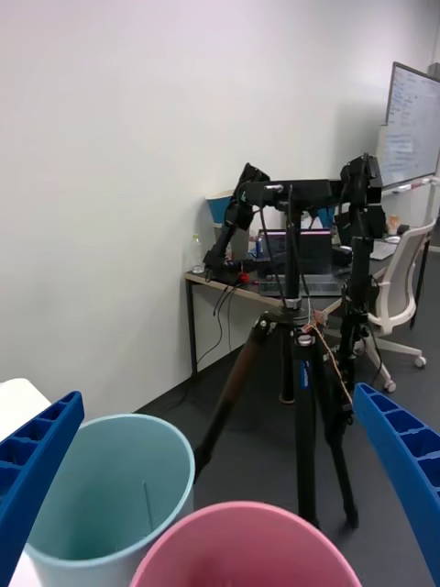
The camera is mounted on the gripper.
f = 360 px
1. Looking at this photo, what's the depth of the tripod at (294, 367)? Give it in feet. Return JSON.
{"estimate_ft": 2.5}
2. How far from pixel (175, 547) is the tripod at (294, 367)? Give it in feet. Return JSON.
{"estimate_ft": 1.7}
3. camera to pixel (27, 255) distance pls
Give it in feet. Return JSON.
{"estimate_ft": 4.3}
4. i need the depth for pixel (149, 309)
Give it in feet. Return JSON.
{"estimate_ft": 5.9}
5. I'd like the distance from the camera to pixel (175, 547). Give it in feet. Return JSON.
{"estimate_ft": 0.9}
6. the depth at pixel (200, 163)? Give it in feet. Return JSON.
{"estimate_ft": 5.9}
